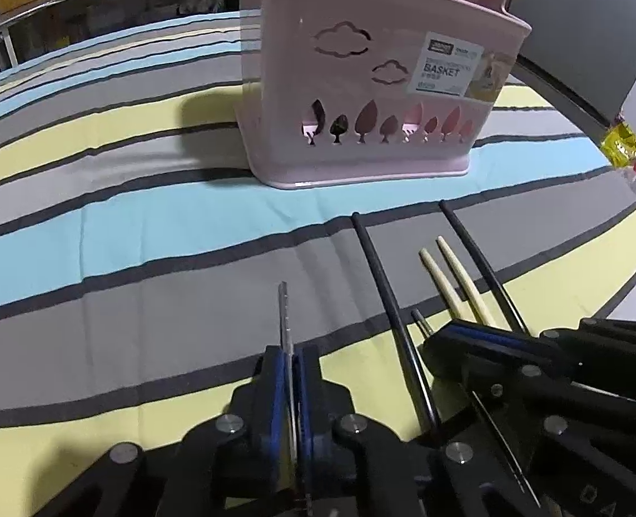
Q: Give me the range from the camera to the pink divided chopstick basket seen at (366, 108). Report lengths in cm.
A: 15.2 cm
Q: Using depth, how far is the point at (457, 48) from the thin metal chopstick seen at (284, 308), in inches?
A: 5.7 in
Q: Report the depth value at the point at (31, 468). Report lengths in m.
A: 0.075 m
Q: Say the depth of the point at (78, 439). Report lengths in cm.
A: 8.8 cm
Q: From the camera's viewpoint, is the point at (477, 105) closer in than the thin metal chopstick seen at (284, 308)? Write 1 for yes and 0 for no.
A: 0
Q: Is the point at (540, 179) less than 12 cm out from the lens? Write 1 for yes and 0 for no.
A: 0
